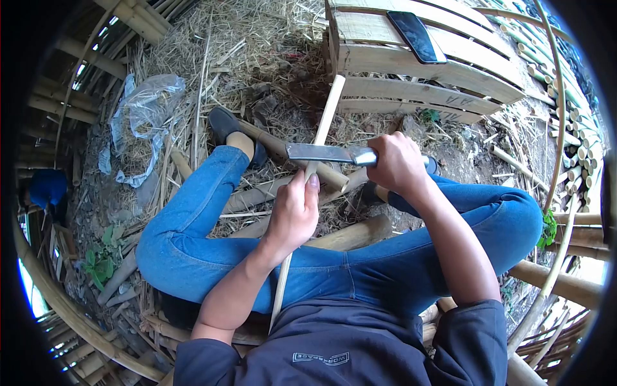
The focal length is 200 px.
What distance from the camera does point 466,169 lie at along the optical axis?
618mm

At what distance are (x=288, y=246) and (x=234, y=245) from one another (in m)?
0.16

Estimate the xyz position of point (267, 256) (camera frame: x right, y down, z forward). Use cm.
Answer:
(-6.3, 7.8, 25.9)

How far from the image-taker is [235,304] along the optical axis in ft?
0.89

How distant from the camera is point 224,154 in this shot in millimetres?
484

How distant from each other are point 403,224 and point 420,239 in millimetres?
280

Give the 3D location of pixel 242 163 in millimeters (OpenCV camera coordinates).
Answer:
(-199, -101, 523)

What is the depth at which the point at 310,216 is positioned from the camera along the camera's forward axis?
0.27 meters

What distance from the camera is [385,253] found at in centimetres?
37.4

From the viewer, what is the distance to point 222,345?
22.9 centimetres

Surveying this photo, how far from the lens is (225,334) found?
10.45 inches

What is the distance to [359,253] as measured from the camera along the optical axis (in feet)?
1.34

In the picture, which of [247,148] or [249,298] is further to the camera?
[247,148]

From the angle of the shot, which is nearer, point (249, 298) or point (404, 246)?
point (249, 298)

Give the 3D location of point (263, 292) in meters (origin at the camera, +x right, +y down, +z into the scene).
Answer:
(-0.102, 0.190, 0.362)

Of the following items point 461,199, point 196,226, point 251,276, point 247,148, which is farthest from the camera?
point 247,148

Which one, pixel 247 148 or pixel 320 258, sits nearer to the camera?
pixel 320 258

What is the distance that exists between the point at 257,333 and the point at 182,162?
2.037 ft

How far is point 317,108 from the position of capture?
0.62 meters

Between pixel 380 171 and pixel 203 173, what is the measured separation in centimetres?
40.9

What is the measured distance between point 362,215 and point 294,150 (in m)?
0.42

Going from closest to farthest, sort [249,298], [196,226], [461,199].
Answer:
[249,298]
[461,199]
[196,226]

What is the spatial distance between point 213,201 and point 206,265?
17.0cm
